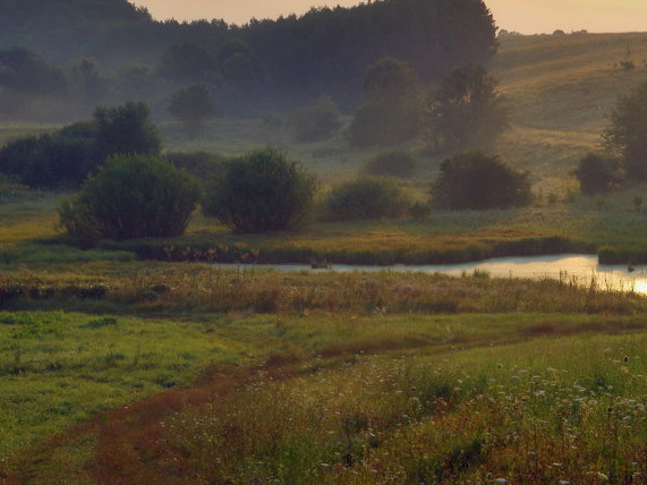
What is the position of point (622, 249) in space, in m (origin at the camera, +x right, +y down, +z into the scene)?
(17.28, 0.39, 49.74)

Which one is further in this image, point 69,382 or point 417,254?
point 417,254

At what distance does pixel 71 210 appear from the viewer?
196ft

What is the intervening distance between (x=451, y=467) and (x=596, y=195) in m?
66.9

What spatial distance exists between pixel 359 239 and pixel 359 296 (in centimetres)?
2186

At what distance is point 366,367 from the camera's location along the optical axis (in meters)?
20.8

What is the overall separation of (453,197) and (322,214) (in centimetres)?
1218

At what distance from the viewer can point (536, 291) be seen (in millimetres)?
35998

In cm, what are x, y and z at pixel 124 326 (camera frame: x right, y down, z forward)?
(-664, 287, 3046)

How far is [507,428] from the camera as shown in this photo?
1166 cm

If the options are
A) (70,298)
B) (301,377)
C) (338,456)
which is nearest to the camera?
(338,456)

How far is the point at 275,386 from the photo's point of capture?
62.5 feet

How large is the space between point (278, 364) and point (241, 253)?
102 ft

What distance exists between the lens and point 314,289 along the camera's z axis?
122 feet

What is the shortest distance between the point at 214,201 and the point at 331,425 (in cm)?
5071

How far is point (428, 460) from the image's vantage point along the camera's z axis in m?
11.2

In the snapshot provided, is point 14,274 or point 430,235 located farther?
point 430,235

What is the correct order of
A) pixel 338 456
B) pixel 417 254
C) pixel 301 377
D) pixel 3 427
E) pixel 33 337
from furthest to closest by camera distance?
1. pixel 417 254
2. pixel 33 337
3. pixel 301 377
4. pixel 3 427
5. pixel 338 456

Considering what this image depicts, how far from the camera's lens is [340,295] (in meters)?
35.9

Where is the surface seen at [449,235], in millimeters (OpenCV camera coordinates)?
(8501, -488, 59174)

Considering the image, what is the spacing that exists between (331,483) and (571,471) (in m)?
3.27

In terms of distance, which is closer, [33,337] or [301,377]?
[301,377]

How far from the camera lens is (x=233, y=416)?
16.0 m
